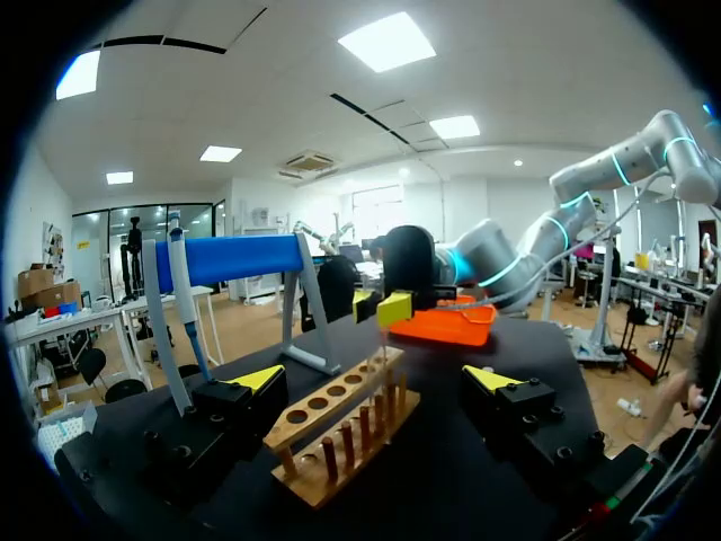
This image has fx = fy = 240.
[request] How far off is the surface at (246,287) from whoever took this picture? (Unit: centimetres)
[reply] 411.4 cm
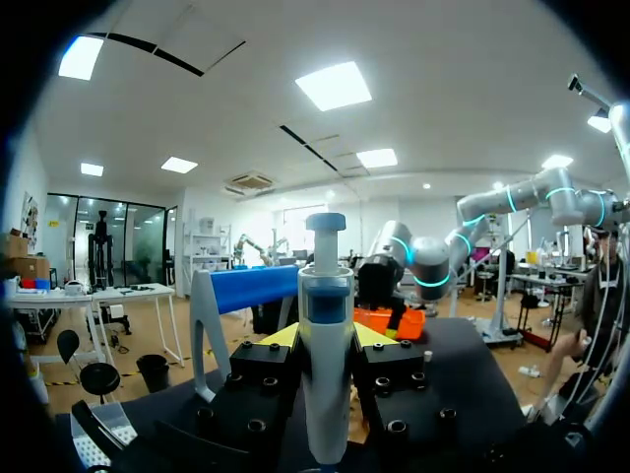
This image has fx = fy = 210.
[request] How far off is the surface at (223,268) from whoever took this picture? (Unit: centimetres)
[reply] 466.0 cm
